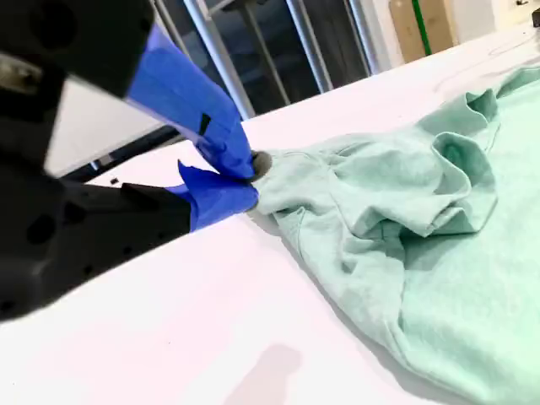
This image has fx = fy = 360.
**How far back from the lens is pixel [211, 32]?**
205.0 cm

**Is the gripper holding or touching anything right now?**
Yes, its fingertips are pinching the edge of a pale green cloth.

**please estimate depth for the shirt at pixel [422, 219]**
13.7 cm

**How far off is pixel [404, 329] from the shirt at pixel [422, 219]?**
4.5 cm

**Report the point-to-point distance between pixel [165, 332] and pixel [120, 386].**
2.8 cm

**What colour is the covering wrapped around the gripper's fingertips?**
Bright blue

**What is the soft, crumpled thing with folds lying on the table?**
A piece of fabric, possibly a shirt

